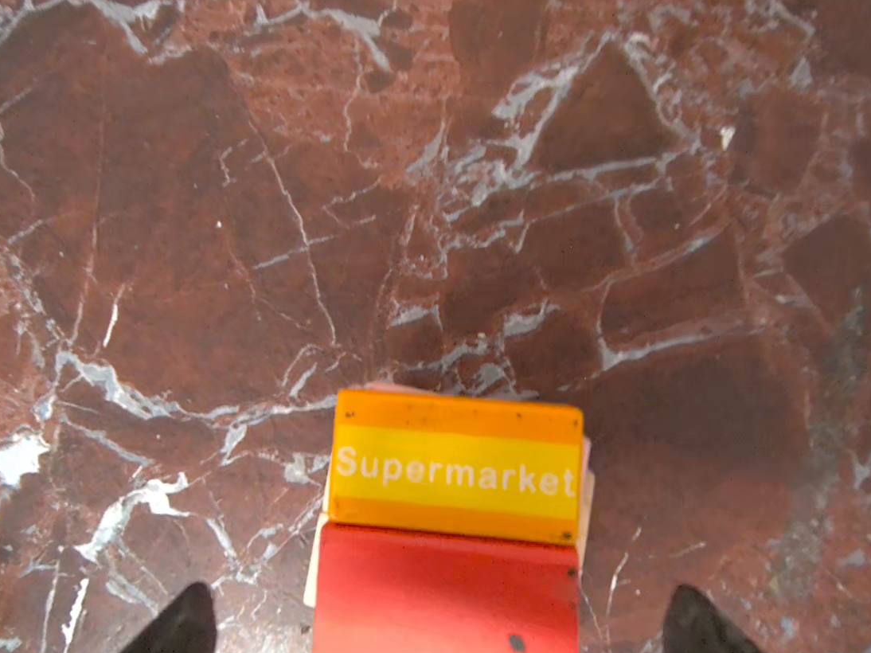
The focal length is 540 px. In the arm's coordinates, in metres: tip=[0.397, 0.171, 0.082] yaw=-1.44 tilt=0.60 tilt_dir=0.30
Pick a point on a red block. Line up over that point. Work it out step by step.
Red block: at (446, 611)
Where the gripper would land: (441, 557)
Gap right in the picture ≈ 0.001 m
Gap up in the picture ≈ -0.011 m
Picture right, in the arm's axes = (cos(yaw), sin(yaw)) = (cos(-1.44), sin(-1.44)) = (0.130, -0.991)
Picture up, in the arm's axes = (-sin(yaw), cos(yaw)) = (0.991, 0.130)
Move = gap right · picture right + gap up · picture up = 0.001 · (0.130, -0.991) + (-0.011) · (0.991, 0.130) = (-0.011, -0.002) m
Goal = tip + move = (0.397, 0.171) + (-0.011, -0.002) = (0.386, 0.169) m
Length of the move = √((-0.011)² + (-0.002)²) = 0.011 m
Lined up before the move (within 0.02 m)? 0.011 < 0.02, so yes
